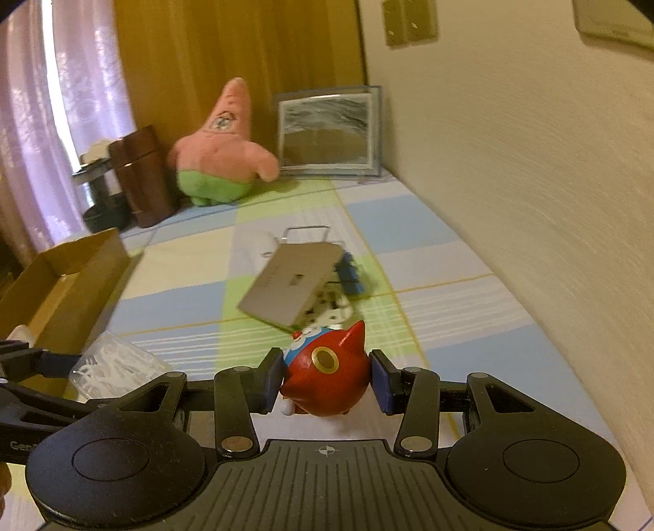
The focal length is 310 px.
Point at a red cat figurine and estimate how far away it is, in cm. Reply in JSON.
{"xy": [327, 380], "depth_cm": 11.7}
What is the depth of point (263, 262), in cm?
34.9
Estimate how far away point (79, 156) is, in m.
1.114
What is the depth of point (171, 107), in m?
0.497
